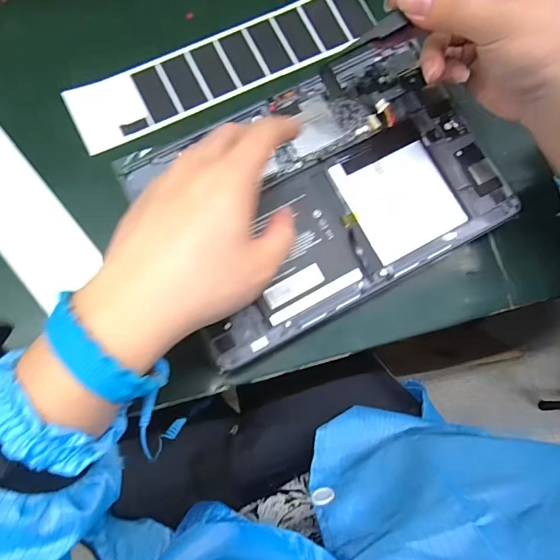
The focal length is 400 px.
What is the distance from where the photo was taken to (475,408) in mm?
1032

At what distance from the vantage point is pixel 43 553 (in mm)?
177

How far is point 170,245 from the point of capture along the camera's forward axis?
0.588ft

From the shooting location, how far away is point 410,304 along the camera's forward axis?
0.324 metres

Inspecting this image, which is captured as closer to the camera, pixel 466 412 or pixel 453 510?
pixel 453 510

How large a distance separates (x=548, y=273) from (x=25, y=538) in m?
0.395

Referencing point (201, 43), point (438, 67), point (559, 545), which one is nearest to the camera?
point (559, 545)

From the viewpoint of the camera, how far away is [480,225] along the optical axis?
0.311 meters

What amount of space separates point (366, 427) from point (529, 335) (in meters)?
0.937

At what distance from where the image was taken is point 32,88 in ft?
1.064

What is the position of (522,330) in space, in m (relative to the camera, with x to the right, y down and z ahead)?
(0.661, 0.142, 1.129)

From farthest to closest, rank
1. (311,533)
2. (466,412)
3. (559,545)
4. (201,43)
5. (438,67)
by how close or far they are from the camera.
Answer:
1. (466,412)
2. (201,43)
3. (311,533)
4. (438,67)
5. (559,545)

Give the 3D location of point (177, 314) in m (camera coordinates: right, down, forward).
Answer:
(-0.047, 0.016, 0.176)

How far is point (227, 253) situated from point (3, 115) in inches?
10.38

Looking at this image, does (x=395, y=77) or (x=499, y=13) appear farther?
(x=395, y=77)

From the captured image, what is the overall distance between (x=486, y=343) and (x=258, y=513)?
0.684 metres

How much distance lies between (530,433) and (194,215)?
3.890ft

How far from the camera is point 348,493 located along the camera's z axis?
31.1 cm

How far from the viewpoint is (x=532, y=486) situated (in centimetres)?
23.8

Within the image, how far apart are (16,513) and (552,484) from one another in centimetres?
28.5

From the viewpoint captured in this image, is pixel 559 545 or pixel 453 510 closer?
pixel 559 545

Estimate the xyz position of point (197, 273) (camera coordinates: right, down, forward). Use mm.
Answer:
(-39, -3, 182)

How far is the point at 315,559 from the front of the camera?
0.247 meters
